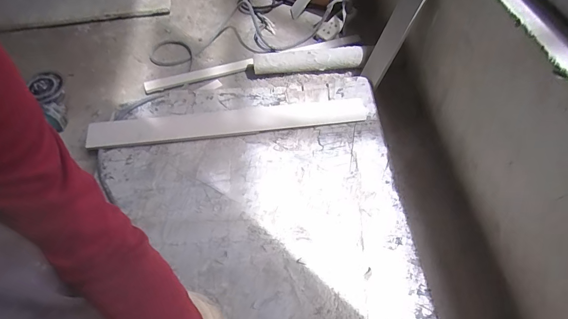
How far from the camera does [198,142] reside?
73.2 cm

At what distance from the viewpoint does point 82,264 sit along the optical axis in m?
0.30

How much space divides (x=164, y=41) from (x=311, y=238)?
699 mm

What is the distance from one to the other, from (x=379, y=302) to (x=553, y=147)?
0.33 m

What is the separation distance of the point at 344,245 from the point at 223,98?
423mm

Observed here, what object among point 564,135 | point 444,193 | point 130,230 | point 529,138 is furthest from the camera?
point 444,193

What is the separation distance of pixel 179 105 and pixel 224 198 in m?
0.26

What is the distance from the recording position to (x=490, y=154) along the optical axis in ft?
1.84

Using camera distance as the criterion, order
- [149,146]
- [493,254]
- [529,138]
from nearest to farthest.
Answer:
[529,138] < [493,254] < [149,146]

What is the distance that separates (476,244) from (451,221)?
0.05m

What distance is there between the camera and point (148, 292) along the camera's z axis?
368 mm

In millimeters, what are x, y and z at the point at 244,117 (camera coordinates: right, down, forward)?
(-87, -92, 744)

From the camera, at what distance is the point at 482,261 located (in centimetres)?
56.5

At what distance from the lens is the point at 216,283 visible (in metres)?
0.58

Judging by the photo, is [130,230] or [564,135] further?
[564,135]

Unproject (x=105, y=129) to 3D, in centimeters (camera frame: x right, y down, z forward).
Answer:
(-37.6, -6.3, 71.7)

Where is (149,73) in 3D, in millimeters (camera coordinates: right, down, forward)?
(-352, -227, 894)

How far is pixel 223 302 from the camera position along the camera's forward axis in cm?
55.9

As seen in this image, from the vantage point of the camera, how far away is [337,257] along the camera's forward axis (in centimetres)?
59.1

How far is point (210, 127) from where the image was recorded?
28.84 inches

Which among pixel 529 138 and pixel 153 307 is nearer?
pixel 153 307

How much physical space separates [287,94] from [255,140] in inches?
5.59

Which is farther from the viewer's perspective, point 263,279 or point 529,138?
point 263,279
